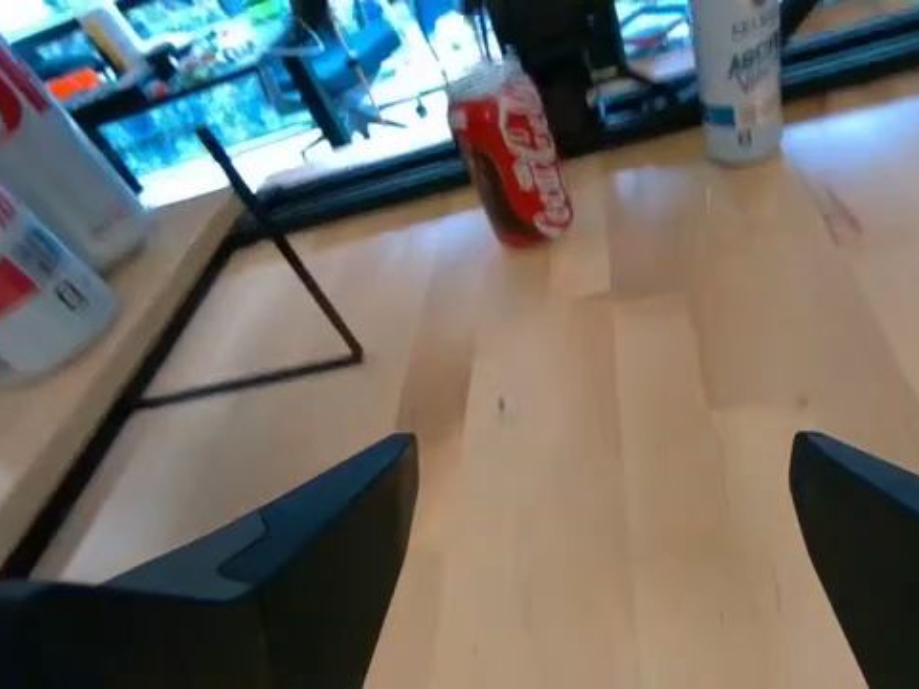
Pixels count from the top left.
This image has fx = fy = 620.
(1) how far sideways is the white bottle at (743, 79) from the tool tip
Report lengths in centimetres. Positive means right.
Solution: 12.8
(2) how much further forward from the jaw tips to the white bottle at (743, 79)
Report lengths in centimetres.
Solution: 36.1
